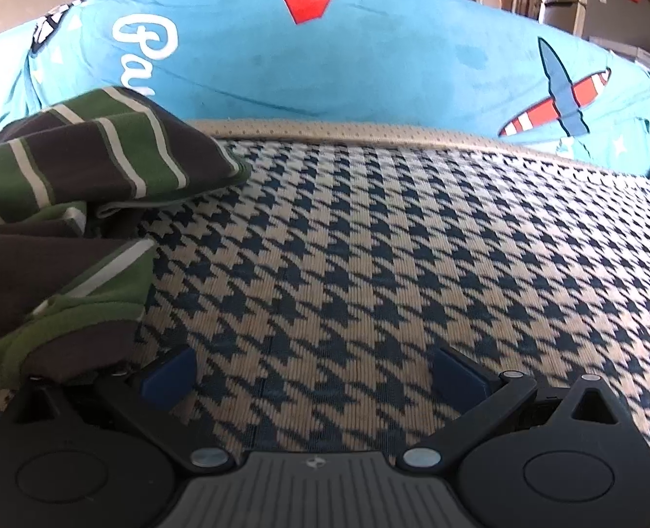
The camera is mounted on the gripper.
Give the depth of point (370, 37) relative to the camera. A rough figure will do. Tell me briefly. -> Point (370, 37) lies at roughly 31 cm from the camera.
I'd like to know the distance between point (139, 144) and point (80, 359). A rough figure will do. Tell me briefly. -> The estimated distance from point (80, 359) to point (139, 144) is 12 cm.
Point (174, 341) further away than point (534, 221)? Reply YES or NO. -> NO.
